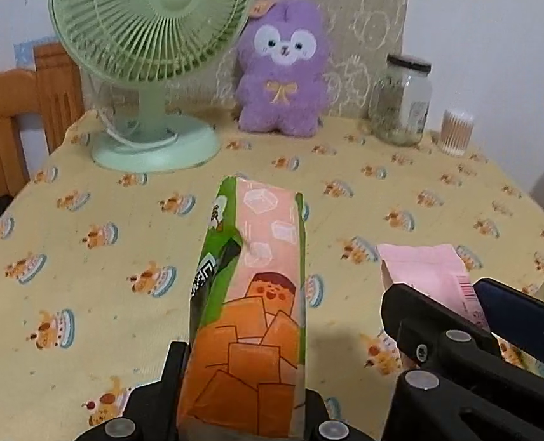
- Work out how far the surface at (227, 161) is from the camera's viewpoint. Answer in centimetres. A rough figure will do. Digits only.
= 49
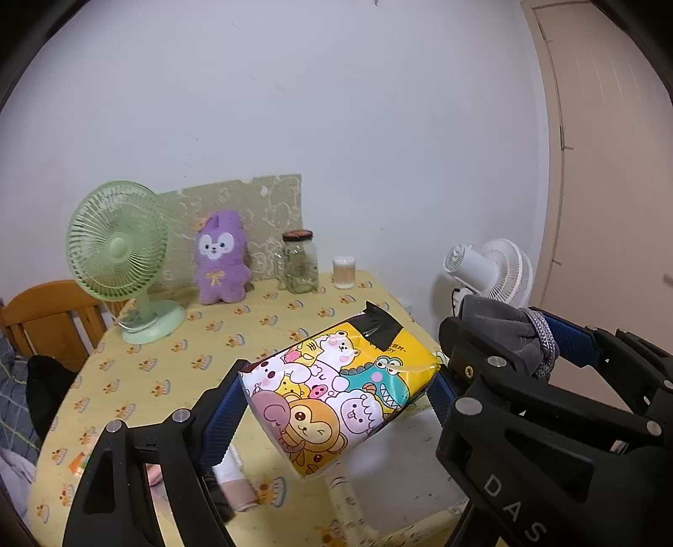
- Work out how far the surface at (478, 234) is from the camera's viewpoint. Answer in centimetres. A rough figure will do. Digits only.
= 84
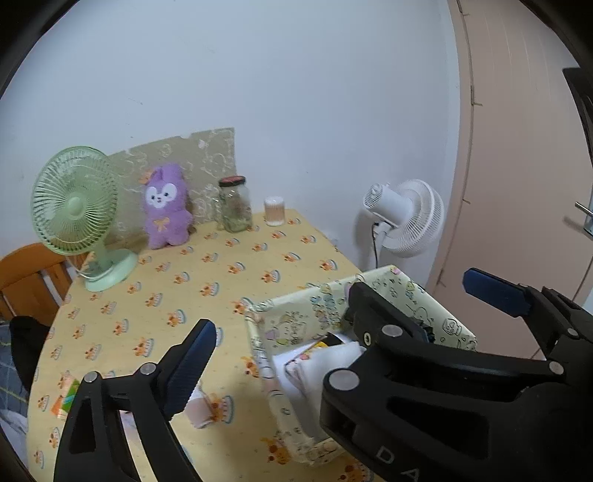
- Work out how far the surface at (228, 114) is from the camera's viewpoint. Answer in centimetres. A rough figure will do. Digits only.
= 53
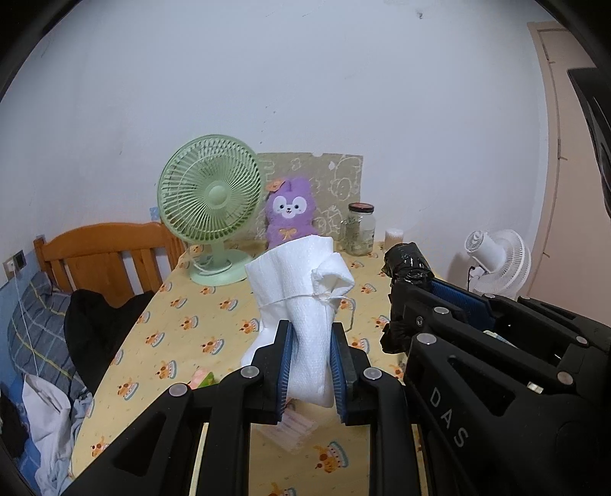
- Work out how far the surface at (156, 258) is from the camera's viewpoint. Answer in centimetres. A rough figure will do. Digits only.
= 70
